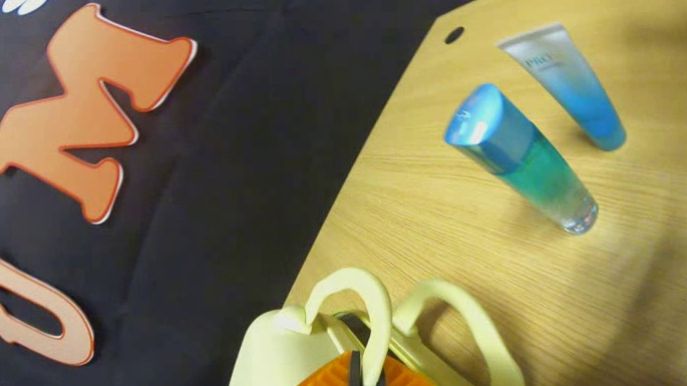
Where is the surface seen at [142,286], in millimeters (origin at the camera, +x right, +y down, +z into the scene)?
(-378, 186, 490)

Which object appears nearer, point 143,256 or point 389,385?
point 389,385

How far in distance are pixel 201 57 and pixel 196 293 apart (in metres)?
0.481

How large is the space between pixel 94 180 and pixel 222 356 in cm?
48.2

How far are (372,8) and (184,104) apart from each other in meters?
0.404

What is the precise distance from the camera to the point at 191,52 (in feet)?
1.457

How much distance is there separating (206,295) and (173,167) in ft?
0.915

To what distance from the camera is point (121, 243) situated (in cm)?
46.9

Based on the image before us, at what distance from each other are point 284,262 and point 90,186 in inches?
15.76

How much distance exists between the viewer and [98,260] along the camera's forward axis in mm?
446

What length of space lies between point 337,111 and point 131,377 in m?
0.790

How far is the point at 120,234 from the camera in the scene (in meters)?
0.468

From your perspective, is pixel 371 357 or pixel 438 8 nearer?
pixel 371 357

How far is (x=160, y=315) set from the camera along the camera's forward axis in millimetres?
515

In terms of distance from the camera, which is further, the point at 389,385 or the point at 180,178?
the point at 180,178

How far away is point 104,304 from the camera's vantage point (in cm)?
45.8

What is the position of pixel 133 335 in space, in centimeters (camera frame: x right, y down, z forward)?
(-43.5, 31.3, 48.9)

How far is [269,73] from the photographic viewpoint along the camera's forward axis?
1.673 feet

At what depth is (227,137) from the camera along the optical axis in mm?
513

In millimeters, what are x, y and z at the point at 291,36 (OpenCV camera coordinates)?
(-96, -316, 503)

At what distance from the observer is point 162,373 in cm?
52.3
